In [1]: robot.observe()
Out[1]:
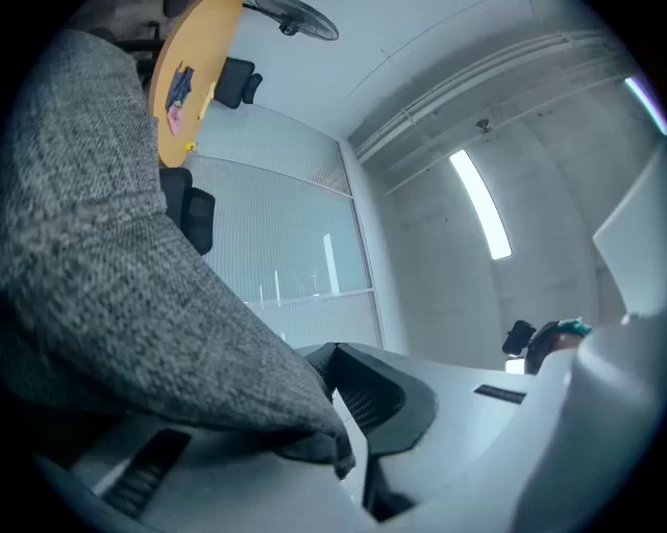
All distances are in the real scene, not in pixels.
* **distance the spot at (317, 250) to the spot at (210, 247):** 0.76 metres
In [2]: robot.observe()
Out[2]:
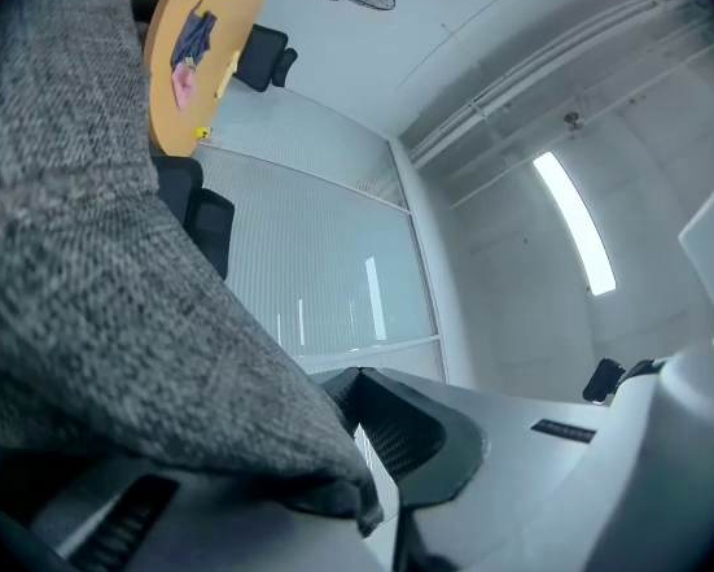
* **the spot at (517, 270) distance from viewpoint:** 1.77 metres
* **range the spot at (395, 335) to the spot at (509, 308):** 1.57 metres
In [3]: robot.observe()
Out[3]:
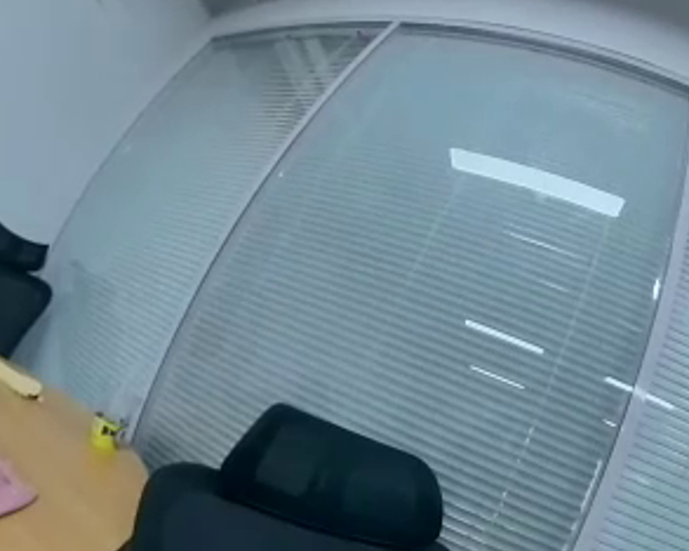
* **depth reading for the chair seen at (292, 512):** 0.44 metres
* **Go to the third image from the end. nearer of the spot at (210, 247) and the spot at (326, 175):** the spot at (210, 247)
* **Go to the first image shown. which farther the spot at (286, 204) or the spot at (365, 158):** the spot at (365, 158)
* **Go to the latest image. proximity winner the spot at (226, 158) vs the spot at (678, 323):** the spot at (678, 323)
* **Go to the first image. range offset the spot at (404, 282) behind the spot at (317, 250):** 0.72 metres
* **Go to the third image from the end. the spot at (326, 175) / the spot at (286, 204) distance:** 0.71 metres
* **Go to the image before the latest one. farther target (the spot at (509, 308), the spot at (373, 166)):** the spot at (509, 308)
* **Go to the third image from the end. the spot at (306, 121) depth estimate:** 1.59 metres
